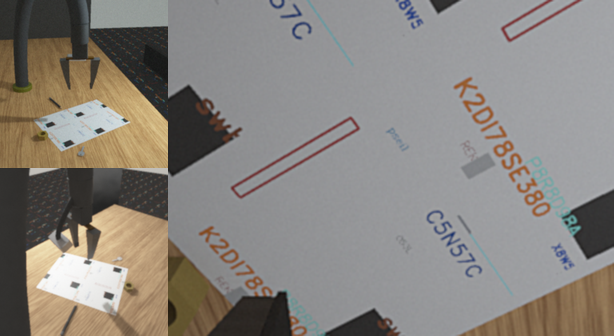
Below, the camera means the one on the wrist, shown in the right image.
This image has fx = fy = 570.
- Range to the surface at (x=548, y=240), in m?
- 0.250 metres
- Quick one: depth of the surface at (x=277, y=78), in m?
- 0.222 metres
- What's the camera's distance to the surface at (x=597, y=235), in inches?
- 9.7 inches
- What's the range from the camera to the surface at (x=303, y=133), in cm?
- 23.2 centimetres
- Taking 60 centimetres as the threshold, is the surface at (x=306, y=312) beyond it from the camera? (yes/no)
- no
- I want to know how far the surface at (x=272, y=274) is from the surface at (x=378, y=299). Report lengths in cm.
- 4.9 centimetres
